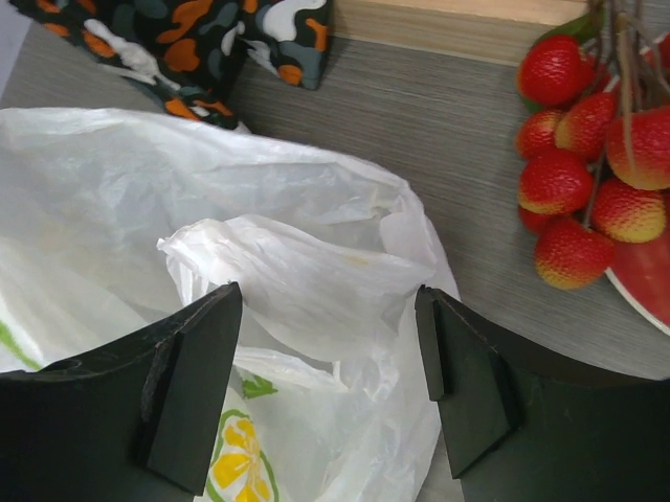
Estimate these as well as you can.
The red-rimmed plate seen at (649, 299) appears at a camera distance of twenty-two centimetres.
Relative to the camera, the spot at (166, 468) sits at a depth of nine centimetres.
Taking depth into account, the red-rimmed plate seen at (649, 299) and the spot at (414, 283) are seventeen centimetres apart.
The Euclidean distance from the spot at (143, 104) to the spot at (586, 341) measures forty-five centimetres.
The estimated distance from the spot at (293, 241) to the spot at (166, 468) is eight centimetres.
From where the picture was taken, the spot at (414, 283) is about fifteen centimetres away.
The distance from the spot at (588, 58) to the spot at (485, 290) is fifteen centimetres.
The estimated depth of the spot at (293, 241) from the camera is fifteen centimetres.
